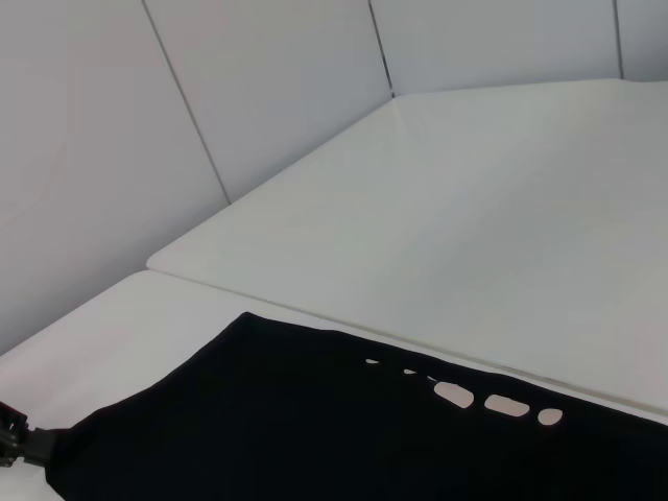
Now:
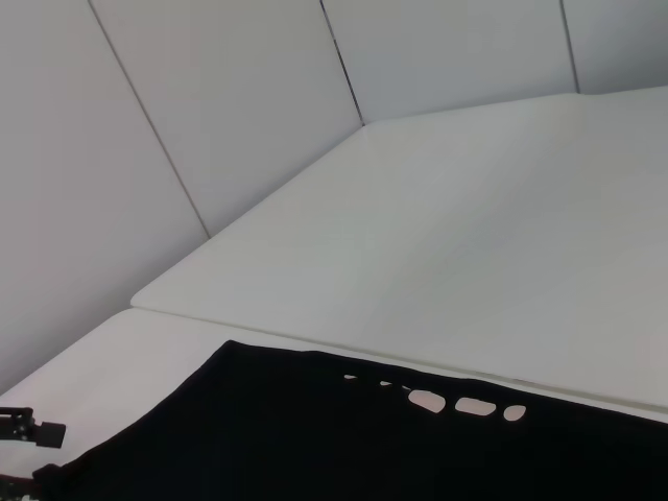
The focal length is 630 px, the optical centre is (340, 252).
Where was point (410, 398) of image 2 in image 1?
[436, 390]
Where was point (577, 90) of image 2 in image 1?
[621, 75]
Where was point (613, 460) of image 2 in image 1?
[656, 477]
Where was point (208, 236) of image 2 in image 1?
[228, 202]
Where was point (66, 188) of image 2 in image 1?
[86, 142]
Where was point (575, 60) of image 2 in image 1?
[623, 43]
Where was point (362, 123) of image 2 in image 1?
[393, 95]
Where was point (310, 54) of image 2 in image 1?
[344, 19]
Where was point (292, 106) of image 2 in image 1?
[322, 73]
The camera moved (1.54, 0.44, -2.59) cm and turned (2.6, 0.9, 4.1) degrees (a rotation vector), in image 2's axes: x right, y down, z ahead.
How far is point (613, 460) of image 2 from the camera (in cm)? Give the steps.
In image 1: (656, 477)
Lens distortion: small
Without the rotation = (656, 477) rotated by (-2.6, -0.9, -4.1) degrees = (665, 485)
Parallax in x = 665 - 613 = 52 px
Pixels from centre = 665 - 340 = 325 px
Depth = (focal length * move right - pixels from centre * move ahead) / parallax = (630 * 1.54 - 325 * (-2.59)) / 52 = (970.2 - (-841.75)) / 52 = 1811.95 / 52 = 34.8 cm
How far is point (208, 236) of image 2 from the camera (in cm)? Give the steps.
In image 1: (228, 202)
Lens distortion: small
Without the rotation = (228, 202) rotated by (-2.6, -0.9, -4.1) degrees = (216, 239)
Parallax in x = 216 - 208 = 8 px, too small to triangulate
Depth by eye: about 97.1 cm
